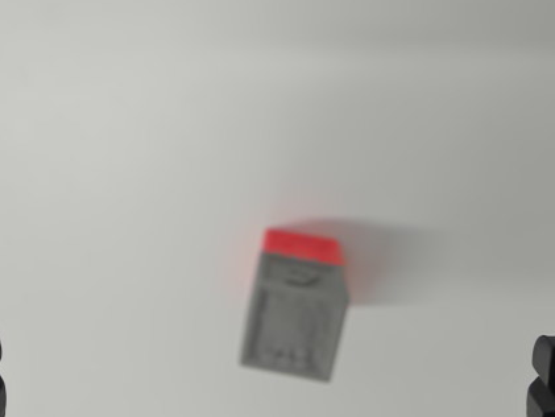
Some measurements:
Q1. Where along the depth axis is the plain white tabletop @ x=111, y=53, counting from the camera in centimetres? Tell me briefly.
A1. It's about 45.5 centimeters away.

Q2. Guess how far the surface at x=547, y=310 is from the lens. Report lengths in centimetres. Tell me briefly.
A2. 49.2 centimeters.

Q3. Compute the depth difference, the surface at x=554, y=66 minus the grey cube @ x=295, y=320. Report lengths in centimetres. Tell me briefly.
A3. It's 6.4 centimeters farther away.

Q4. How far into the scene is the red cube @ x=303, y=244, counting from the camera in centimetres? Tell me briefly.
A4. 46.6 centimeters or so.

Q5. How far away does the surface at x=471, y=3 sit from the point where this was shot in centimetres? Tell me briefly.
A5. It's about 44.1 centimeters away.

